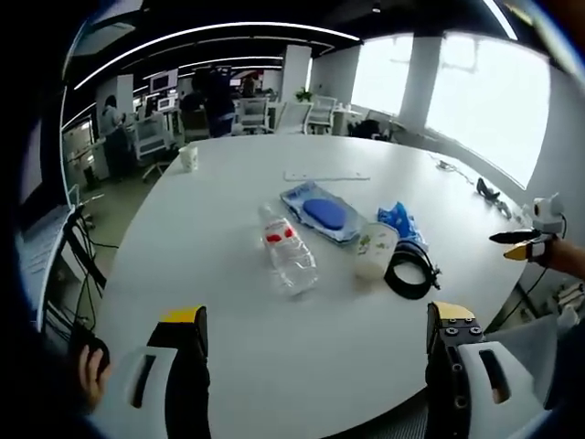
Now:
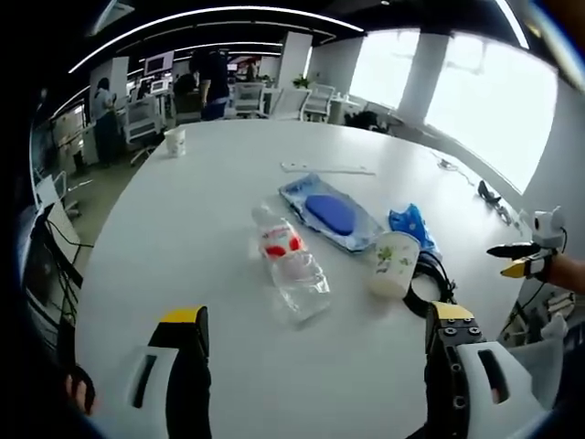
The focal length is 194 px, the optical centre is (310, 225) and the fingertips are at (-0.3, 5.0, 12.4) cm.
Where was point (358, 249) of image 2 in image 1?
[345, 239]
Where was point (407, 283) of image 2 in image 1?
[385, 264]
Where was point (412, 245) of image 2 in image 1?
[389, 233]
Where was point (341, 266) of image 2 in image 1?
[331, 254]
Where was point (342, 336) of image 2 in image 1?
[329, 308]
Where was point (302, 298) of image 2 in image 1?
[295, 277]
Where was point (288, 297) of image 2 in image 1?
[284, 275]
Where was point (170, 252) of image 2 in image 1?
[187, 248]
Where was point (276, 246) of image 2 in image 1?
[274, 235]
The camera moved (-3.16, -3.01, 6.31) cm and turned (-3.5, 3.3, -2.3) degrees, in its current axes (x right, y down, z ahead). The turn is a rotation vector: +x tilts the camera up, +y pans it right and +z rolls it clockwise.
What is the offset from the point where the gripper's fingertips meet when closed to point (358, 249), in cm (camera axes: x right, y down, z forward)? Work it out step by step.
Same point in image 1: (345, 239)
Lens distortion: small
Without the rotation = (345, 239) rotated by (3.5, -3.3, 2.3) degrees = (333, 228)
Disparity in x = 333 − 358 = -25 px
Pixels from centre = 333 − 310 = 23 px
Depth = (focal length × move right − pixels from centre × move ahead) ÷ disparity = (194 × (-3.16) − 23 × 6.31) ÷ (-25) = (-613.04 − 145.13) ÷ (-25) = -758.17 ÷ (-25) = 30.3 cm
Right of the camera ≈ 7.8 cm
Down from the camera ≈ 3.8 cm
From the fingertips = (right, down, depth) − fingertips = (7.8, 3.8, 30.3) − (-0.3, 5.0, 12.4) = (8.1, -1.2, 17.9) cm
Between the fingers? no
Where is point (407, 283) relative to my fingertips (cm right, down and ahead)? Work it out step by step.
Same point in image 1: (385, 264)
Lens distortion: too large to triangulate
Depth ≈ 22.6 cm
Right of the camera ≈ 12.9 cm
Down from the camera ≈ 7.8 cm
From the fingertips = (right, down, depth) − fingertips = (12.9, 7.8, 22.6) − (-0.3, 5.0, 12.4) = (13.2, 2.8, 10.2) cm
Between the fingers? no
